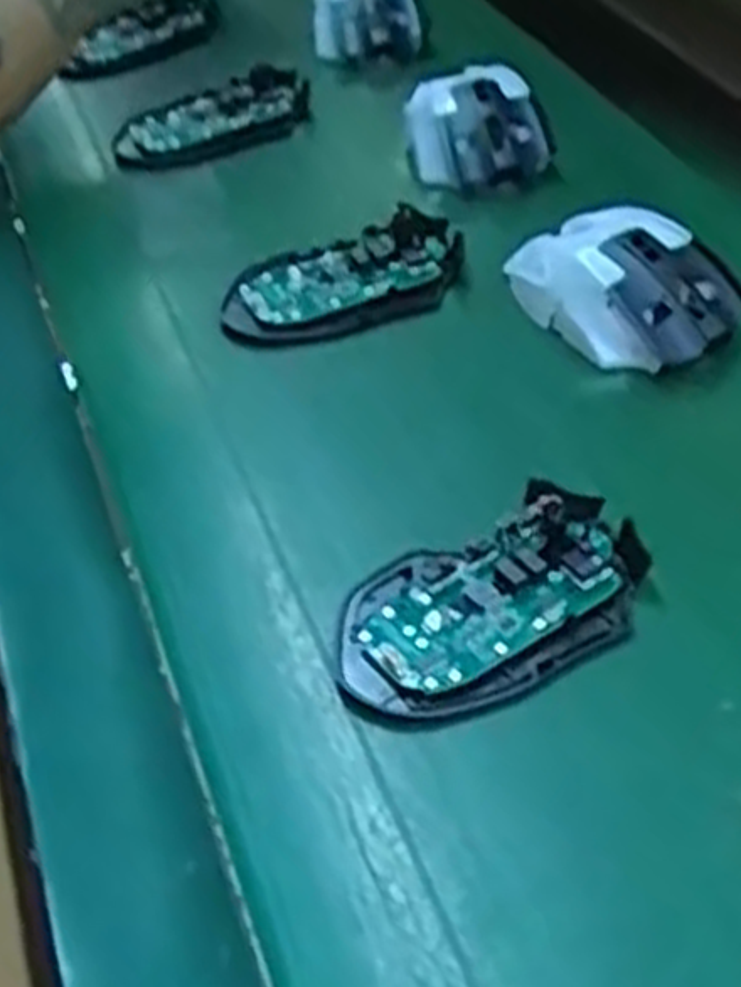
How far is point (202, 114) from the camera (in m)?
0.73
